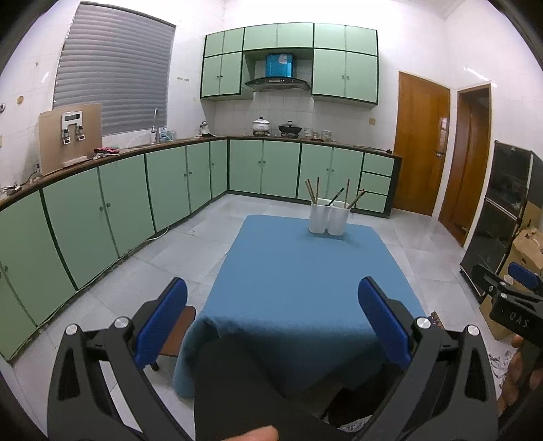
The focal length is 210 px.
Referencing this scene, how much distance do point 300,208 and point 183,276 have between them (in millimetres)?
1601

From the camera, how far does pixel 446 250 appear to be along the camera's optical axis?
5.494 feet

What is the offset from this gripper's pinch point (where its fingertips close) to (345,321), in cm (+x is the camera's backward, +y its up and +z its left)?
(-29.9, -19.8, -17.0)

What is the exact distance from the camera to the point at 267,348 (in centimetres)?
42.4

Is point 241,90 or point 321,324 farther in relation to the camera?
point 241,90

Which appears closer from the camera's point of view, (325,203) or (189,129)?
(325,203)

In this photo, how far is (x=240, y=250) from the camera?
0.685 meters

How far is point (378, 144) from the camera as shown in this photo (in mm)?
2502

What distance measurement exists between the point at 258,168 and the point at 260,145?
294 mm

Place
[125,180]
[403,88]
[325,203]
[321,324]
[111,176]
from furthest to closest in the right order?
[403,88]
[125,180]
[111,176]
[325,203]
[321,324]

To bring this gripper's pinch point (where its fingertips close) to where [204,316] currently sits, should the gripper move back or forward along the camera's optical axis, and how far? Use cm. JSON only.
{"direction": "forward", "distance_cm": 30.2}

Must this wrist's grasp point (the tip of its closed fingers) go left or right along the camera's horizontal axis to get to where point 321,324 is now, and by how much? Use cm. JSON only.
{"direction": "right", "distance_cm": 11.1}

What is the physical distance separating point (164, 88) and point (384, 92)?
2.828 meters

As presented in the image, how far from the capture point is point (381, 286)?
0.541 meters

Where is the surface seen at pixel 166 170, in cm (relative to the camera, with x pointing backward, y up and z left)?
(-158.8, 44.9, 91.6)

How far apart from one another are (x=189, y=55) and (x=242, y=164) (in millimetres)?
1774

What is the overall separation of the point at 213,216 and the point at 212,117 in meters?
1.812

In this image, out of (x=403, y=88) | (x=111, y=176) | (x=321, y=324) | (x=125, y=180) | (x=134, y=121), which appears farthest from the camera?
(x=403, y=88)

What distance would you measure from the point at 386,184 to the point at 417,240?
750 mm

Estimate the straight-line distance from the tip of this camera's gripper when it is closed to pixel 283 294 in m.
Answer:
0.410

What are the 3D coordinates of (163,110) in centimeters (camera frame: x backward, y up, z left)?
(-193.6, 130.3, 127.6)

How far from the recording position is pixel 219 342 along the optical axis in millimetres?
360

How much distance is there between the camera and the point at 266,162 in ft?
8.265

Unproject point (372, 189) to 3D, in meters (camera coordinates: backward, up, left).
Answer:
(-2.268, 0.396, -1.186)

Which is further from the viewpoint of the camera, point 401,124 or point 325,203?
point 401,124

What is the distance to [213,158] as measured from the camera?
228.8 cm

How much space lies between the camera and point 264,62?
241.0 cm
